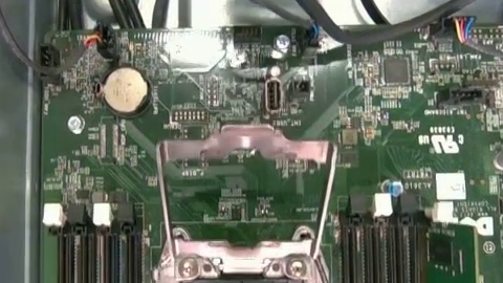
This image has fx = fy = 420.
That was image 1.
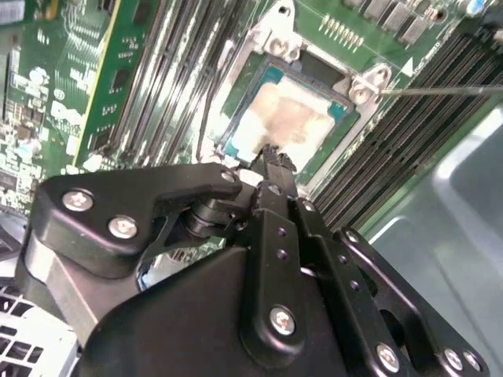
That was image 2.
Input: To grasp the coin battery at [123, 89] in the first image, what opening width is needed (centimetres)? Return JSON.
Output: {"estimate_cm": 2.4}
